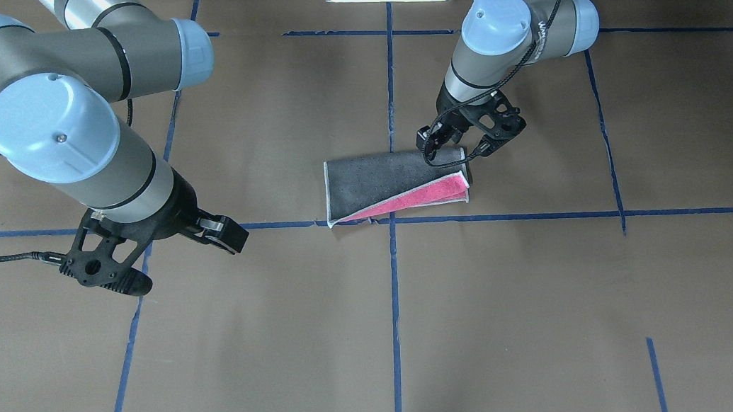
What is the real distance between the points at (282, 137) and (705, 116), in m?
0.805
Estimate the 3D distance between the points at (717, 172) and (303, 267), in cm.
75.6
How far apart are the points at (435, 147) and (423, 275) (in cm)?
21.1
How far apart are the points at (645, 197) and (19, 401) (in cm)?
103.0
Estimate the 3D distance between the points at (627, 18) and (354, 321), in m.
0.823
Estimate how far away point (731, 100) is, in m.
0.967
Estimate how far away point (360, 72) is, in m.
0.956
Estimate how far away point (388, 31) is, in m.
0.994
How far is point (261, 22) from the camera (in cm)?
99.7
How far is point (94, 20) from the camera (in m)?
0.512
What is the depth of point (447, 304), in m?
0.786
